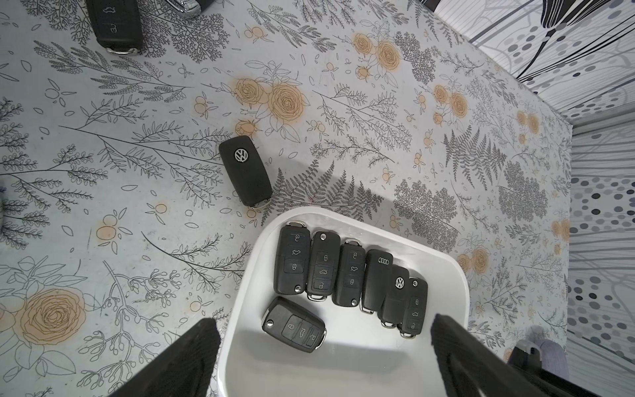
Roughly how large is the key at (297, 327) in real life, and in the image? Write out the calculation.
True size ≈ 6.9 cm
Opposite edges: (265, 311), (323, 340)
Apparent size = √((323 - 265)² + (340 - 311)²) = 65 px
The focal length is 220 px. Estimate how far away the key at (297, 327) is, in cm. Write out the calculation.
Distance from the camera = focal length · true size / apparent size = 220 · 6.9 / 65 = 23.4 cm
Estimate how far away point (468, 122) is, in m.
0.378
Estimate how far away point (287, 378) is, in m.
0.229
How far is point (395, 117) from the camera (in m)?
0.318
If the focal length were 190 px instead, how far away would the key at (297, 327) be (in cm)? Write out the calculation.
Distance from the camera = focal length · true size / apparent size = 190 · 6.9 / 65 = 20.2 cm
